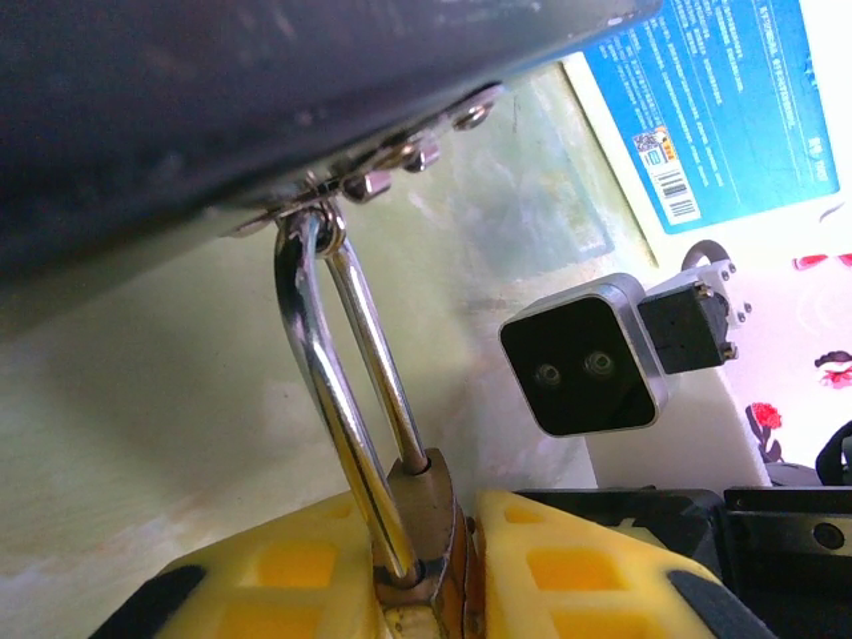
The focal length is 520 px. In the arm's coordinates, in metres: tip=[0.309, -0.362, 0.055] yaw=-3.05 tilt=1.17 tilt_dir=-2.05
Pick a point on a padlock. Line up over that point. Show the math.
Padlock: pixel (429, 517)
Going straight down, the gripper lands at: (293, 488)
Error right in the picture: about -0.015 m (as if seen from straight overhead; perspective puts the point's pixel right of the landing spot)
Error up in the picture: about -0.007 m
Picture right, in the arm's axes = (cos(yaw), sin(yaw)) = (cos(-3.05), sin(-3.05)) = (-0.996, -0.091)
Picture up, in the arm's axes = (-sin(yaw), cos(yaw)) = (0.091, -0.996)
Move = error right * picture right + error up * picture up = -0.015 * (-0.996, -0.091) + (-0.007) * (0.091, -0.996) = (0.014, 0.008) m
Target = tip + move = (0.309, -0.362) + (0.014, 0.008) = (0.323, -0.354) m
Distance to move = sqrt(0.014^2 + 0.008^2) = 0.016 m
Lined up already (within 0.02 m)? 0.016 < 0.02, so yes
